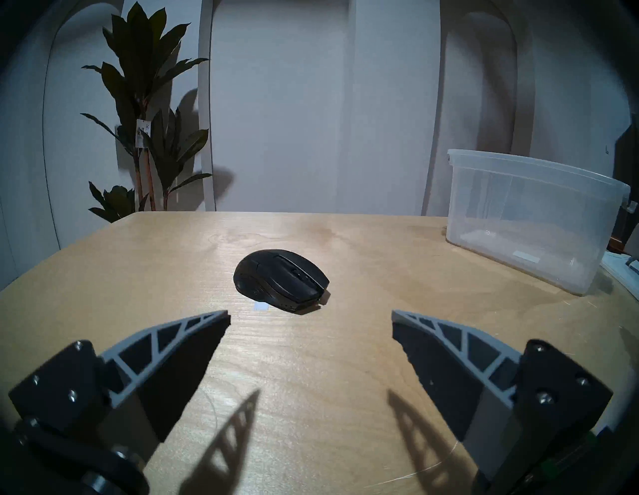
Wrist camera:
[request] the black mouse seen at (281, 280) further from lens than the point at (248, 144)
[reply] no
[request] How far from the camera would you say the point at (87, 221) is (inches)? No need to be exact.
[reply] Approximately 56 inches.
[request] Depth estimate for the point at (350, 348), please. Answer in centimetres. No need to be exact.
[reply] Looks like 19 centimetres.
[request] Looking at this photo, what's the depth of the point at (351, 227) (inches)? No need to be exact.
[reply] About 19 inches from the camera.
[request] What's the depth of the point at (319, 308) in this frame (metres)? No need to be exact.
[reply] It's roughly 0.24 metres from the lens.
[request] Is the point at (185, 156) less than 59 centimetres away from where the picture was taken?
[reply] no
